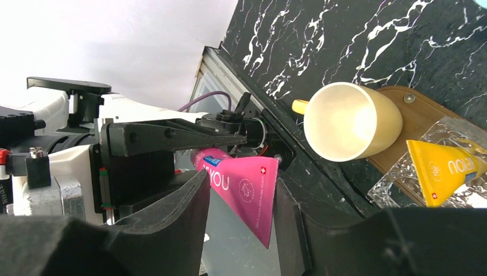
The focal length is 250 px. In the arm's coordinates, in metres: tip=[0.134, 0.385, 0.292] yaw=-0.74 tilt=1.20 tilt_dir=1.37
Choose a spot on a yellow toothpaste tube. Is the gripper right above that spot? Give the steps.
Yellow toothpaste tube: pixel (447, 166)
Spot straight below the gripper: (234, 169)
Offset right in the image ≈ 0.074 m
Offset up in the image ≈ 0.000 m
Image right, in the arm's axes = (cos(yaw), sin(yaw)) = (cos(-0.74), sin(-0.74)) = (0.738, -0.674)
Image up, in the arm's axes = (-sin(yaw), cos(yaw)) = (0.674, 0.738)
Move = offset right × image right + offset up × image up = 0.074 × (0.738, -0.674) + 0.000 × (0.674, 0.738) = (0.055, -0.050) m
Goal = tip + move = (0.134, 0.385) + (0.055, -0.050) = (0.189, 0.335) m
Length of the move = √(0.055² + (-0.050)²) = 0.074 m
Lined up (within 0.02 m)? 0.074 ≥ 0.02, so no
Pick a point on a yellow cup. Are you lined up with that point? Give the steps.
Yellow cup: pixel (352, 116)
Spot straight below the gripper: (234, 169)
Offset right in the image ≈ -0.025 m (measured in the arm's xy plane; from this camera angle, the point appears right of the landing spot)
Offset up in the image ≈ 0.052 m
Image right, in the arm's axes = (cos(yaw), sin(yaw)) = (cos(-0.74), sin(-0.74)) = (0.738, -0.674)
Image up, in the arm's axes = (-sin(yaw), cos(yaw)) = (0.674, 0.738)
Move = offset right × image right + offset up × image up = -0.025 × (0.738, -0.674) + 0.052 × (0.674, 0.738) = (0.017, 0.055) m
Goal = tip + move = (0.134, 0.385) + (0.017, 0.055) = (0.151, 0.440) m
Length of the move = √(0.017² + 0.055²) = 0.058 m
Lined up (within 0.02 m)? 0.058 ≥ 0.02, so no
